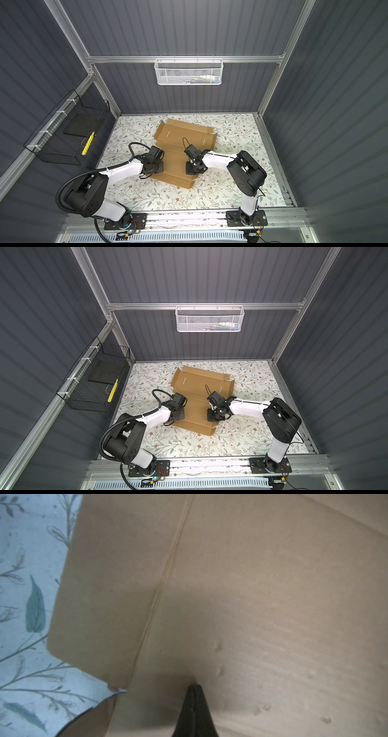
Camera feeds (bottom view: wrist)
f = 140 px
**From this vantage point, how far off is the cardboard seen at (252, 578)?
[A] 0.025 m
[B] 0.013 m
[C] 0.049 m
[D] 0.093 m**
[D] 0.093 m

**What's the depth to point (256, 577)?
[A] 0.093 m
[B] 0.031 m
[C] 0.054 m**
[A] 0.093 m

**Estimate the distance that separates point (43, 586) and the cardboard seen at (252, 578).
[A] 0.305 m
[B] 0.141 m**
[B] 0.141 m

**Quick one: depth of point (67, 599)?
[A] 0.168 m
[B] 0.050 m
[C] 0.028 m
[D] 0.092 m**
[D] 0.092 m

**Is the separation between point (233, 581) and the camera under 0.06 m?
[A] Yes
[B] No**
[B] No

**Give me the range from the camera to point (238, 514).
[A] 0.025 m
[B] 0.047 m
[C] 0.090 m
[D] 0.013 m**
[C] 0.090 m

**Any idea how far point (154, 663) is from point (238, 514)?
[A] 0.205 m
[B] 0.111 m**
[B] 0.111 m

